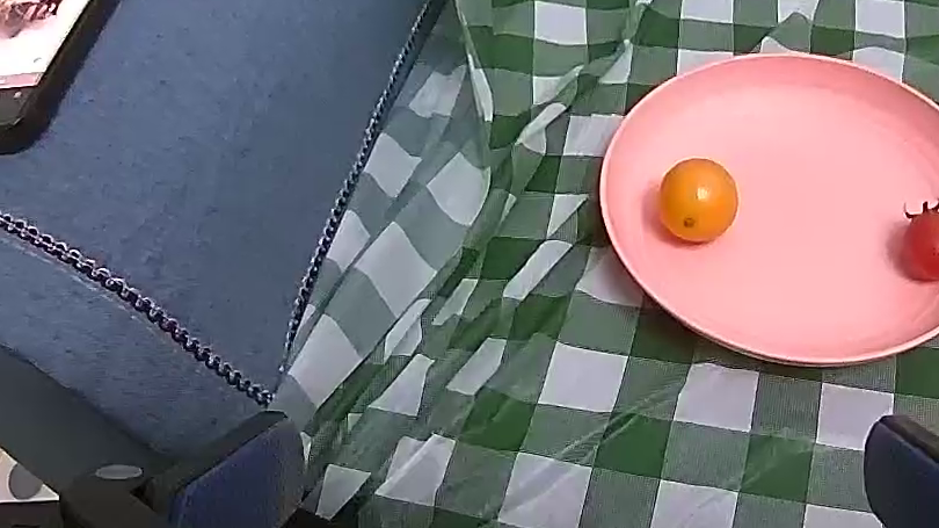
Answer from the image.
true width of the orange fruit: 3.9 centimeters
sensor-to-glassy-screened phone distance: 29.4 centimeters
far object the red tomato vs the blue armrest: the red tomato
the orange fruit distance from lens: 39.6 centimeters
